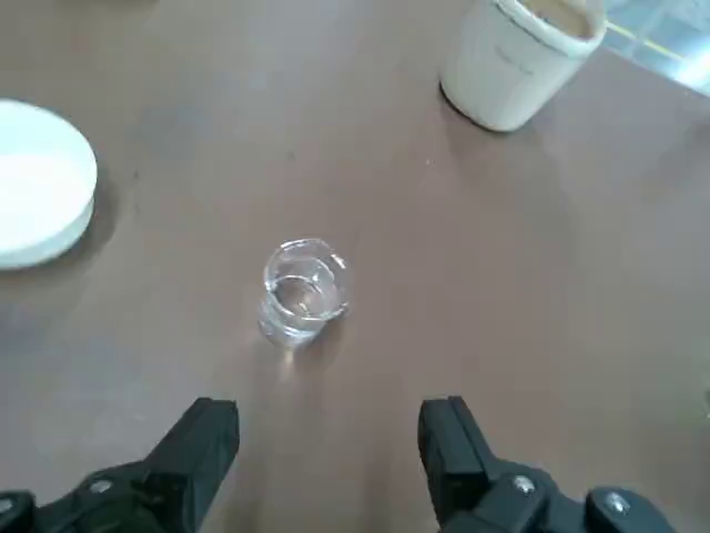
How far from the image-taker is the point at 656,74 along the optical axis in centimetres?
74.6

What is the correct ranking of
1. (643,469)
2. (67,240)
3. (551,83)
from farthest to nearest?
(551,83)
(643,469)
(67,240)

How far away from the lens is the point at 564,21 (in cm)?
47.6

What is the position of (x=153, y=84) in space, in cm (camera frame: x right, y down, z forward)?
(-19.2, -17.5, 40.0)

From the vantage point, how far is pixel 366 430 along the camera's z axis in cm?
32.5

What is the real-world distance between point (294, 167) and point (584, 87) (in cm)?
50.4

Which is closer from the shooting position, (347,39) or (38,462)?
(38,462)

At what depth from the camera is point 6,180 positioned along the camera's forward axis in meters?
0.30

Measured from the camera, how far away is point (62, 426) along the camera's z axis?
266mm

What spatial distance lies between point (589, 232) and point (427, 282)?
0.793 ft

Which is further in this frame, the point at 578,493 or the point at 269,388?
the point at 578,493

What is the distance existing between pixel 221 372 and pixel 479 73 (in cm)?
40.6

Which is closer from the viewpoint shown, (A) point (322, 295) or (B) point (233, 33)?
(A) point (322, 295)

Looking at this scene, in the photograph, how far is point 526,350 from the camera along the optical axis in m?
0.40

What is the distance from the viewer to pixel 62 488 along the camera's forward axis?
0.832ft

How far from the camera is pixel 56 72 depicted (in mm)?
373

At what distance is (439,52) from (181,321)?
1.569 ft

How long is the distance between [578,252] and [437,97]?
24.9cm

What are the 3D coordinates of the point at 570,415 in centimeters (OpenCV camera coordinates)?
(19.3, 13.2, 38.7)

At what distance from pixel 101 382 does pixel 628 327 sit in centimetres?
49.5

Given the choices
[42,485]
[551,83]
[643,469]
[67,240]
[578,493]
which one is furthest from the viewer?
[551,83]

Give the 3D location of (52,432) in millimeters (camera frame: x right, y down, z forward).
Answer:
(-189, 100, 263)

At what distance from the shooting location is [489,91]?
479 mm
